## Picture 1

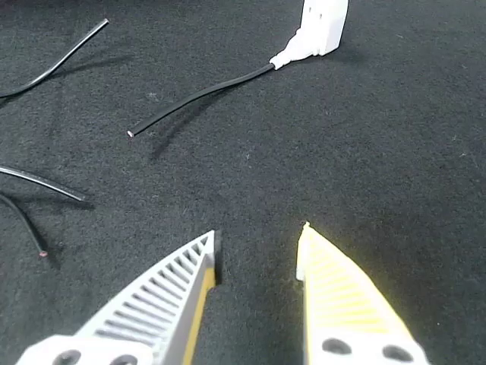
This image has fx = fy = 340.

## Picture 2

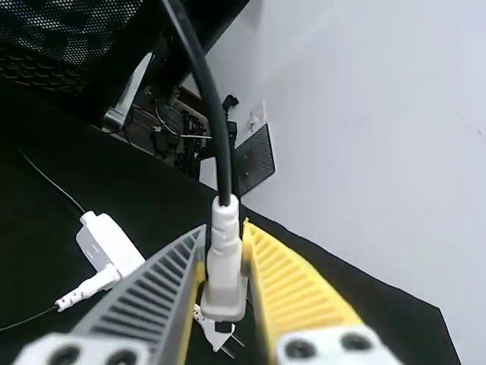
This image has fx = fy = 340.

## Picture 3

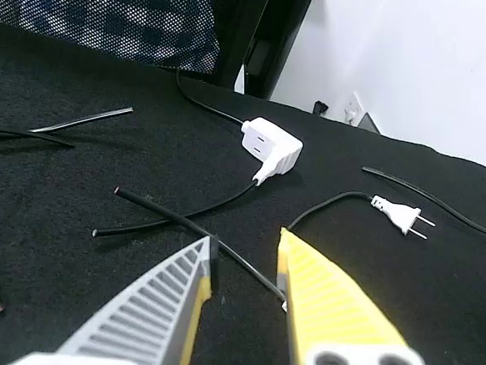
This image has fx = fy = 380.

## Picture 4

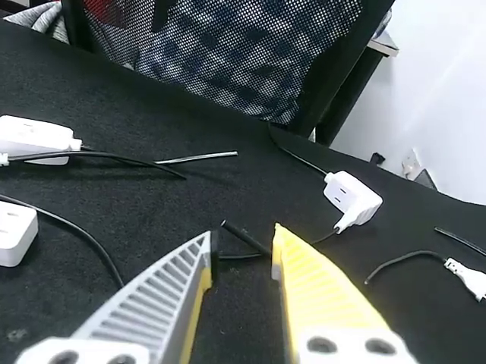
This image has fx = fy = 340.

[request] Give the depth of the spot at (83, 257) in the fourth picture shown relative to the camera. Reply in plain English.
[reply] Around 20.3 cm.
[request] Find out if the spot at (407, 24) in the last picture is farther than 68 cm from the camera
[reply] yep
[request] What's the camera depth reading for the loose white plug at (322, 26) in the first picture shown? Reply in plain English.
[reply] The depth is 26.2 cm.
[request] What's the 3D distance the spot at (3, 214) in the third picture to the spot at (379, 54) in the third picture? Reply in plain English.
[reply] Roughly 145.3 cm.
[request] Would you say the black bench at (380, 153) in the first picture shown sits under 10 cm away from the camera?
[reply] nope
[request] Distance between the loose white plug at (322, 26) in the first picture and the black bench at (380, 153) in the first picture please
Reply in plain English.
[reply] ~10.8 cm
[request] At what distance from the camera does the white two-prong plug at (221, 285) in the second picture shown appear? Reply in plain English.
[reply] Looks like 11.7 cm.
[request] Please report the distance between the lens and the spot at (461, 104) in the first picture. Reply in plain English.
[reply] The depth is 24.9 cm.
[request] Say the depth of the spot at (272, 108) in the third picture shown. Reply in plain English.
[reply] Looks like 40.6 cm.
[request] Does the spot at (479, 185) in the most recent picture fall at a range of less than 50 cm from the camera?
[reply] nope
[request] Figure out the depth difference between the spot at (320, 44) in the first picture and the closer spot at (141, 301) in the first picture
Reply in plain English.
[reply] The spot at (320, 44) in the first picture sits 18.0 cm further back.
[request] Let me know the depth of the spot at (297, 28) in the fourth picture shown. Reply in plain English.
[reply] Roughly 41.8 cm from the viewpoint.
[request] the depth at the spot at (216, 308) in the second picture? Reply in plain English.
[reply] Somewhere near 12.0 cm.
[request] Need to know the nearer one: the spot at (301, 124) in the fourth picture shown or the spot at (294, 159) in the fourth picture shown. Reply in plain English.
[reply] The spot at (294, 159) in the fourth picture shown, by the look of it.
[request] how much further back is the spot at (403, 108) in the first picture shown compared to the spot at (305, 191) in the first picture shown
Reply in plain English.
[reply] The spot at (403, 108) in the first picture shown sits 3.6 cm further back.
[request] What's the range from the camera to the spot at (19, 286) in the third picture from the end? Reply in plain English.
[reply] Around 21.7 cm.
